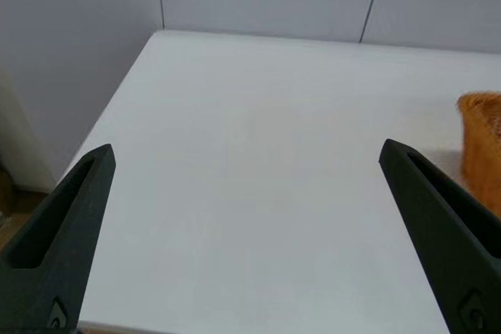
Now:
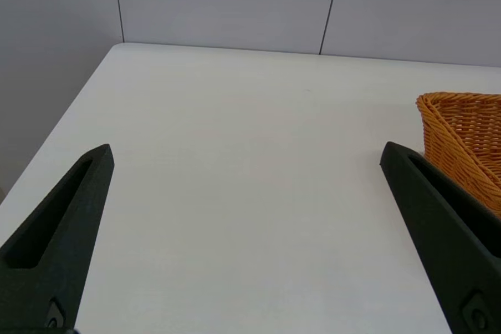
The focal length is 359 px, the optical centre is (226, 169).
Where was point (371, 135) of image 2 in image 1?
[408, 131]
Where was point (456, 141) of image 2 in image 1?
[494, 143]
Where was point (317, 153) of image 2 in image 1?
[351, 149]
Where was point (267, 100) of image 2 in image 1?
[304, 92]
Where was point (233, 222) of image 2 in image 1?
[265, 215]
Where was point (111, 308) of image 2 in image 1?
[151, 291]
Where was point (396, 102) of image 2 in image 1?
[437, 96]
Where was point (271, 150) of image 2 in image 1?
[304, 145]
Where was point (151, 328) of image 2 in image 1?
[186, 312]
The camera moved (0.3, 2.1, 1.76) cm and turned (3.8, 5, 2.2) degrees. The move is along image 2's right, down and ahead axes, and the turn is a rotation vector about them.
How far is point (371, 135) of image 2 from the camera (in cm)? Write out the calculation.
In image 1: (408, 131)
Lens distortion: small
Corrected for the turn = (408, 131) rotated by (-3.8, -5, -2.2) degrees = (368, 150)
Shift in y = 150 - 135 = 15 px
Pixels from centre = 150 - 169 = -19 px
Depth = (focal length · move down - pixels from centre · move ahead) / shift = (359 · 2.1 - (-19) · 1.76) / 15 = (753.9 - (-33.44)) / 15 = 787.34 / 15 = 52.5 cm
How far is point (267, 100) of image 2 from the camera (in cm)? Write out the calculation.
In image 1: (304, 92)
Lens distortion: small
Corrected for the turn = (304, 92) rotated by (-3.8, -5, -2.2) degrees = (269, 115)
Shift in y = 115 - 100 = 15 px
Pixels from centre = 115 - 169 = -54 px
Depth = (focal length · move down - pixels from centre · move ahead) / shift = (359 · 2.1 - (-54) · 1.76) / 15 = (753.9 - (-95.04)) / 15 = 848.94 / 15 = 56.6 cm
